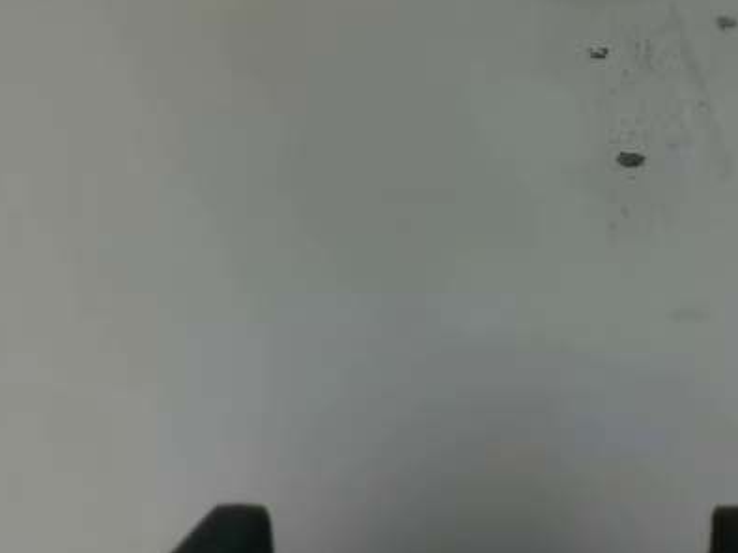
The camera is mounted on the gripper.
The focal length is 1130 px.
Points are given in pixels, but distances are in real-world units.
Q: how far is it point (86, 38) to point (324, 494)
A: 256 millimeters
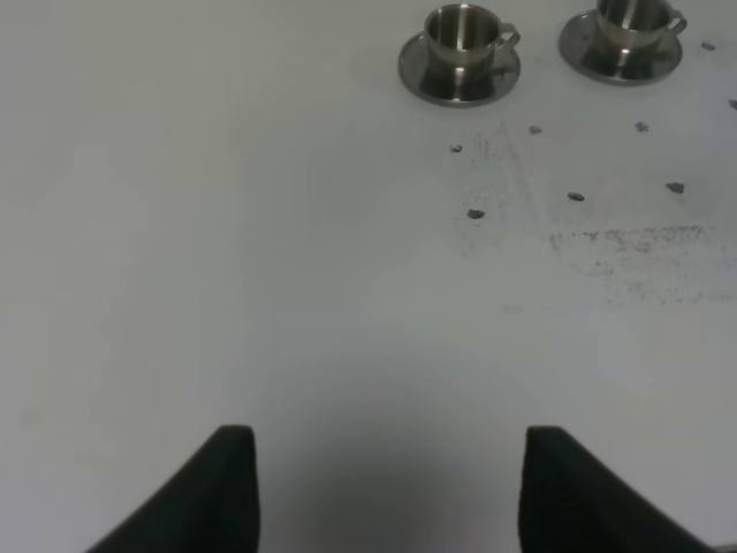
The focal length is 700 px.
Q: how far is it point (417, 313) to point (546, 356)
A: 78 millimeters
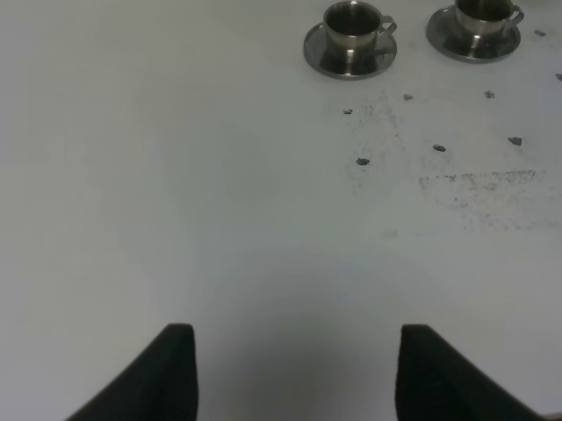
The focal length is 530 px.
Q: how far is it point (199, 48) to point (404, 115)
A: 226 millimeters
